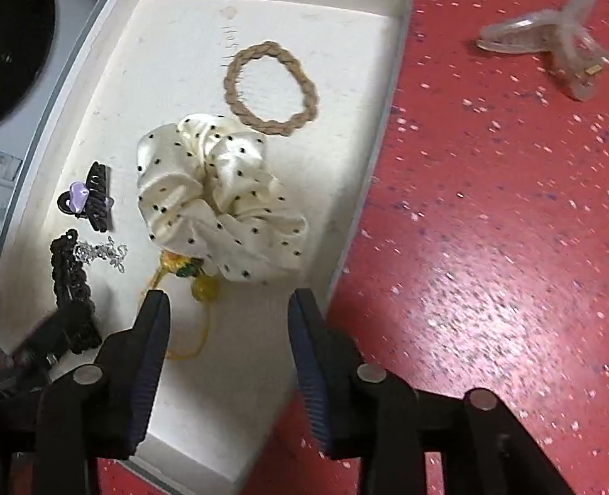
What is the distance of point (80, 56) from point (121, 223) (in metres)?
0.12

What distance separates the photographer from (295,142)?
0.20 meters

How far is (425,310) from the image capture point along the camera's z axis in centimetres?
18.0

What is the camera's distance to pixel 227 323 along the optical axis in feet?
0.64

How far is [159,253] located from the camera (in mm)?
205

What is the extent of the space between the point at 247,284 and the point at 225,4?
0.18 m

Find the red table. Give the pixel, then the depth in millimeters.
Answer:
(519, 215), 174 millimeters

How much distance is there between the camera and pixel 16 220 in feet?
0.67

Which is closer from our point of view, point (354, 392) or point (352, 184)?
point (354, 392)

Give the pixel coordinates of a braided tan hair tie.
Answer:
(271, 87)

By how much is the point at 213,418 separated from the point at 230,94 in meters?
0.18

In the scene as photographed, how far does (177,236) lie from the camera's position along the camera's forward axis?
15.0 centimetres

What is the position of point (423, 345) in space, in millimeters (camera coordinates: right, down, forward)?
(59, 48, 178)

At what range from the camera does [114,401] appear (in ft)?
0.23

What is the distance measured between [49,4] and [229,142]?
0.84m

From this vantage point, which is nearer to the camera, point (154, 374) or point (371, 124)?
point (154, 374)

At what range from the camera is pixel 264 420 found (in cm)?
18.6

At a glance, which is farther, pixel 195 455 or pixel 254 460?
pixel 195 455

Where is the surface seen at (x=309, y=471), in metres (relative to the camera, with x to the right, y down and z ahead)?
(0.008, 0.119, 0.181)
